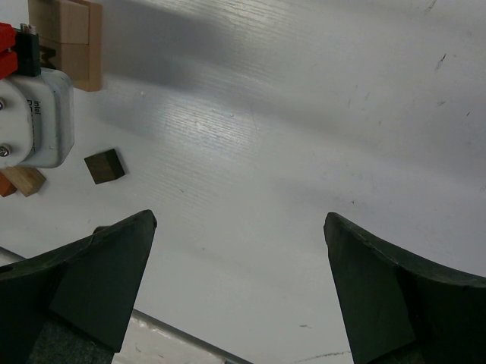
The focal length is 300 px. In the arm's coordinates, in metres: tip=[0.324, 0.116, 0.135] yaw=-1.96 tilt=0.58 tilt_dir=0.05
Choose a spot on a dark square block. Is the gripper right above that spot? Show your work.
Dark square block: pixel (103, 164)
Where the gripper would land: (283, 153)
Offset right in the image ≈ -0.180 m
Offset up in the image ≈ -0.021 m
Image right, in the arm's axes = (cos(yaw), sin(yaw)) = (cos(-1.96), sin(-1.96)) = (-0.379, -0.925)
Image up, in the arm's axes = (-sin(yaw), cos(yaw)) = (0.925, -0.379)
Move = offset right × image right + offset up × image up = -0.180 × (-0.379, -0.925) + (-0.021) × (0.925, -0.379) = (0.049, 0.174) m
Goal = tip + move = (0.324, 0.116) + (0.049, 0.174) = (0.373, 0.290) m
Distance to move = √(0.049² + 0.174²) = 0.181 m
Lined up (within 0.02 m)? 0.181 ≥ 0.02, so no
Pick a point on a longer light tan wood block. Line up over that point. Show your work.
Longer light tan wood block: pixel (26, 178)
Where the gripper would land: (283, 153)
Offset right in the image ≈ -0.291 m
Offset up in the image ≈ -0.045 m
Image right, in the arm's axes = (cos(yaw), sin(yaw)) = (cos(-1.96), sin(-1.96)) = (-0.379, -0.925)
Image up, in the arm's axes = (-sin(yaw), cos(yaw)) = (0.925, -0.379)
Move = offset right × image right + offset up × image up = -0.291 × (-0.379, -0.925) + (-0.045) × (0.925, -0.379) = (0.069, 0.286) m
Goal = tip + move = (0.324, 0.116) + (0.069, 0.286) = (0.393, 0.402) m
Distance to move = √(0.069² + 0.286²) = 0.294 m
Lined up before the move (within 0.02 m)? 0.294 ≥ 0.02, so no
